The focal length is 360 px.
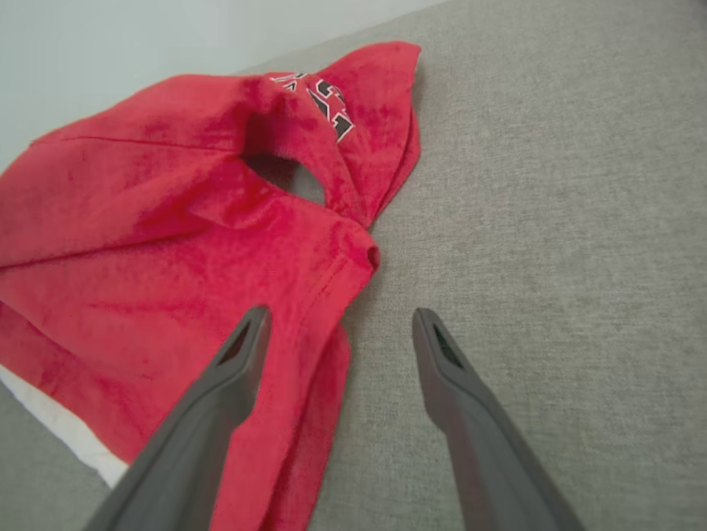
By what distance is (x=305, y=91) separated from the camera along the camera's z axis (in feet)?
0.608

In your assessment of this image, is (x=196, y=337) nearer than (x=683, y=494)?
No

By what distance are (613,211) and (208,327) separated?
17.6 centimetres

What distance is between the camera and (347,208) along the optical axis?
17.9 cm

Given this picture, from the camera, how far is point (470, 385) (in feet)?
0.260

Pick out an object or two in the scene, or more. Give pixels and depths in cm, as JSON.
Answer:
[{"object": "garment", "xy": [155, 243], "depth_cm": 18.5}]

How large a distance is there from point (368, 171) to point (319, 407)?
0.119 metres

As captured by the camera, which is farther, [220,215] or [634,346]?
[220,215]

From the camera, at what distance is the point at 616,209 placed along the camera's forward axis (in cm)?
14.3

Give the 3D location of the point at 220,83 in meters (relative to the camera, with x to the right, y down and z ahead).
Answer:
(-0.065, -0.088, 0.181)

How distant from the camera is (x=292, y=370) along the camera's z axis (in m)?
0.142

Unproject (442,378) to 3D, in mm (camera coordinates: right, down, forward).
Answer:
(21, 26, 84)

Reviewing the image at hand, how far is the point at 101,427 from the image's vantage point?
16.4cm

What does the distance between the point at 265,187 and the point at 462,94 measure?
126 mm

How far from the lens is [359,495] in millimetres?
129

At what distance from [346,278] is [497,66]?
161 millimetres

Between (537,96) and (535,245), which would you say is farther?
(537,96)

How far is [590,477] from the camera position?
10.5 cm
